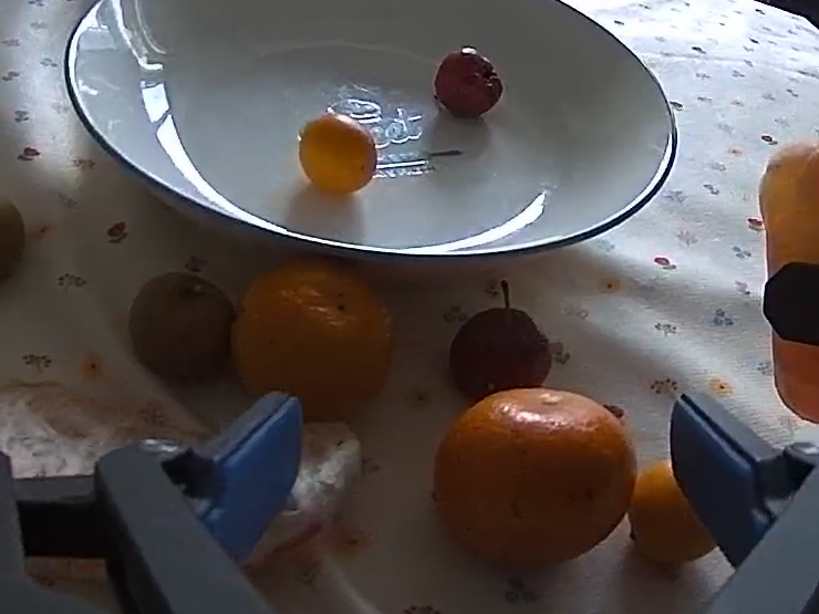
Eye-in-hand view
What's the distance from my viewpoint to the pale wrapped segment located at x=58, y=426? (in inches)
6.2
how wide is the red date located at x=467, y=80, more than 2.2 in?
No
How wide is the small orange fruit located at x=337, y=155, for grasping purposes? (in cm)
2.5
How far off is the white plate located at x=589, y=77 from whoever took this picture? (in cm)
31.4
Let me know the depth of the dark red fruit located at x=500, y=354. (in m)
0.206
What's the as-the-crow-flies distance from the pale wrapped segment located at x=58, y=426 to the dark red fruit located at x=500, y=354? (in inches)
4.3
